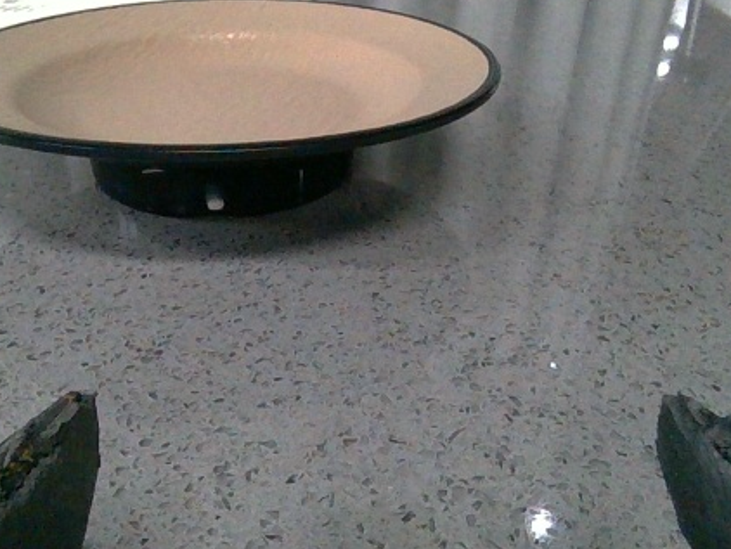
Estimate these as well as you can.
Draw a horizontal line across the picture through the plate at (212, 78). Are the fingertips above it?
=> no
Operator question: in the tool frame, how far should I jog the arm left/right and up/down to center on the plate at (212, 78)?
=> left: 0.056 meters, down: 0.024 meters
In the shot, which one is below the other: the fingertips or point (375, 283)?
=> the fingertips
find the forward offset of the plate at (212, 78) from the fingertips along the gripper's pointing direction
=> 0.266 meters
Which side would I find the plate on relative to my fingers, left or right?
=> left
